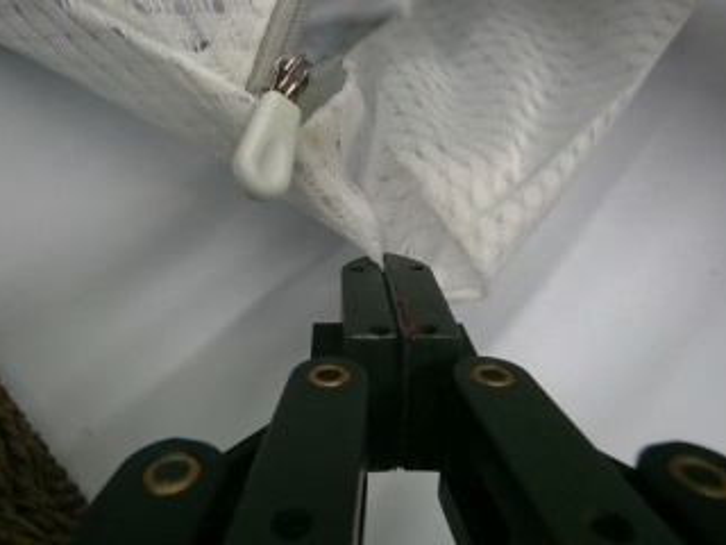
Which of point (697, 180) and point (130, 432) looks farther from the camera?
point (697, 180)

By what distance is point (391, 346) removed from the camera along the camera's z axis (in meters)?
0.075

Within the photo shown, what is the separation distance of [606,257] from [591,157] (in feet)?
0.110

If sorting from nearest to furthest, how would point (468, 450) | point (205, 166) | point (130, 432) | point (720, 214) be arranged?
point (468, 450), point (130, 432), point (205, 166), point (720, 214)

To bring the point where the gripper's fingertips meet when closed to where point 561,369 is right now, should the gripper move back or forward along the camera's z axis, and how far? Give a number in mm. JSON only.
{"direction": "forward", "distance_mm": 28}

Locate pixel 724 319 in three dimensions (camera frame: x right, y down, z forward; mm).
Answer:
(111, 14, 157)

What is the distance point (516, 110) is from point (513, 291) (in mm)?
54

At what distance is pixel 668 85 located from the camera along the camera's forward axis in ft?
0.581

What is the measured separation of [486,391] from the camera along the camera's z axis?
0.214 ft

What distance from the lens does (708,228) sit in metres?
0.165

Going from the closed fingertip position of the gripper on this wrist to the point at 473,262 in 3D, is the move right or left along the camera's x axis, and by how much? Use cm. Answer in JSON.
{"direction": "right", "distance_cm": 2.5}

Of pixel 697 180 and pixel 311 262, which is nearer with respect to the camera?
pixel 311 262

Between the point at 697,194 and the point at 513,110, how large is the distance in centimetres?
7.2

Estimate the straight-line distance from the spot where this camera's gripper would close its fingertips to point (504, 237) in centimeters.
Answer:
4.2

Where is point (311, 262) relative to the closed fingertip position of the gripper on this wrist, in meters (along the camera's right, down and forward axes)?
(-0.017, -0.010, 0.022)

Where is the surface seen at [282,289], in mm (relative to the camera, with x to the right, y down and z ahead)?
(-22, 5, 132)

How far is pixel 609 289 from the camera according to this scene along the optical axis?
0.496 ft

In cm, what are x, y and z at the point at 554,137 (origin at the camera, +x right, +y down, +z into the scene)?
(5.5, -3.9, 14.6)

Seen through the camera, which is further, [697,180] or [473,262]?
[697,180]

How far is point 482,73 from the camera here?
5.98 inches

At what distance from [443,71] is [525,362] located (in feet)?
0.295

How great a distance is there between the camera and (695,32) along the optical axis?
186 millimetres

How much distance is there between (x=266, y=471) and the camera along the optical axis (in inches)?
2.01

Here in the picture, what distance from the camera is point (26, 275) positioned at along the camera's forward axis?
0.120 metres

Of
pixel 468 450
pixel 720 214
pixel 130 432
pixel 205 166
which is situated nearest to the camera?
pixel 468 450

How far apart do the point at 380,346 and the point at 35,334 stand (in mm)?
93

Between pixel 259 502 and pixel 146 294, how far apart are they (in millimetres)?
92
